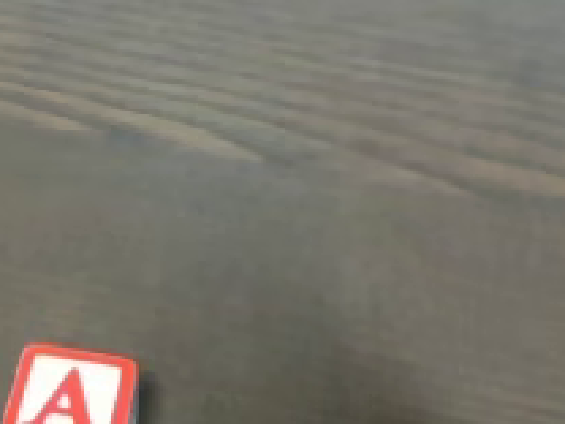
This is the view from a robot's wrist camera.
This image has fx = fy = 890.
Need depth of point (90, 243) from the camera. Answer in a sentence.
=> It's about 28.8 cm away.
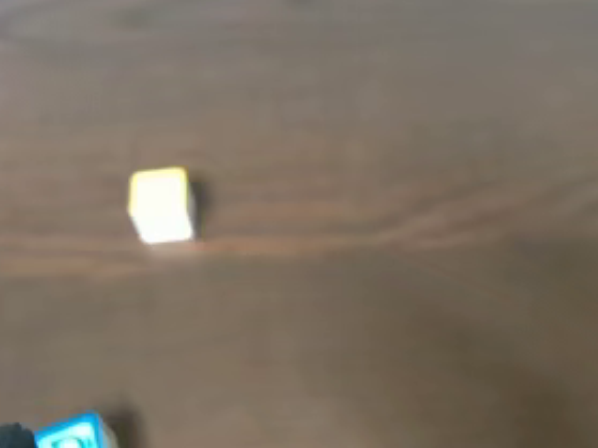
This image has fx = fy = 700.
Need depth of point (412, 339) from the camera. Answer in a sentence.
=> It's about 37.2 cm away.
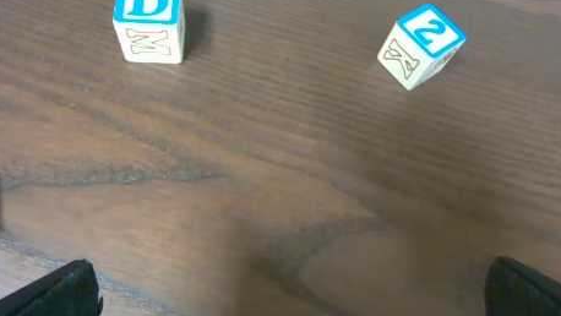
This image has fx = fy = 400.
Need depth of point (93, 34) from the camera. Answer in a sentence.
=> It's about 21.3 cm away.
